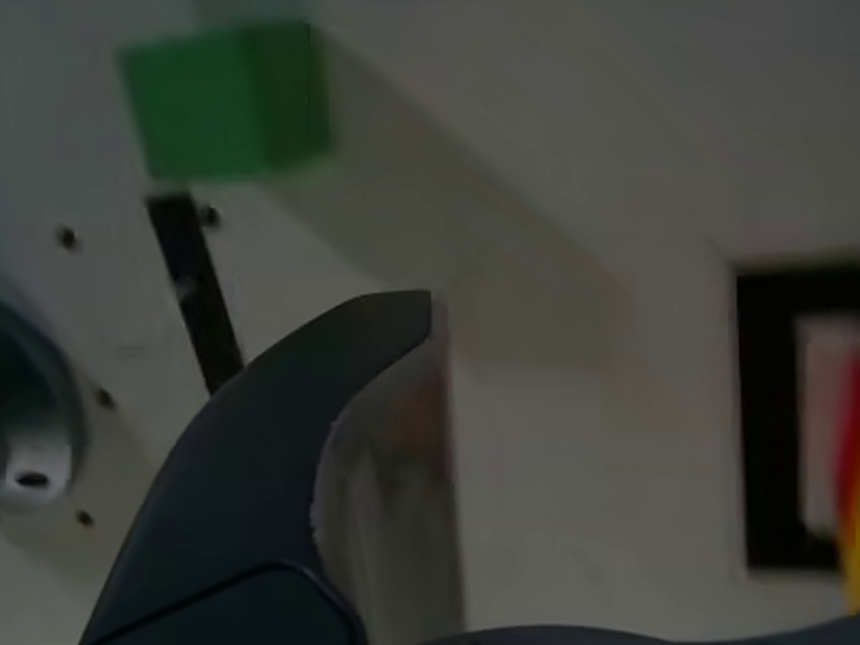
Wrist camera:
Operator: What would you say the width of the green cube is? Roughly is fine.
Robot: About 4 centimeters.
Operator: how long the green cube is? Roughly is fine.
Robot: About 5 centimeters.
